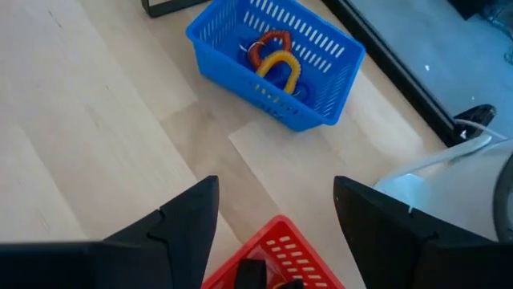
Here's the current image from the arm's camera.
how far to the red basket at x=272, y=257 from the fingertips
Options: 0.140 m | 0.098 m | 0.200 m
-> 0.140 m
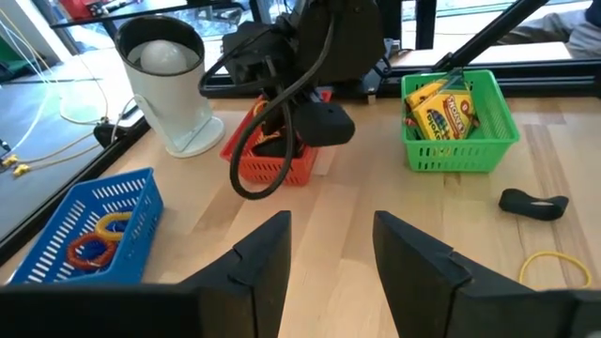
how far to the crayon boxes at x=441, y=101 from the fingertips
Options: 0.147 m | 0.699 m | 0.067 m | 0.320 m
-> 0.320 m
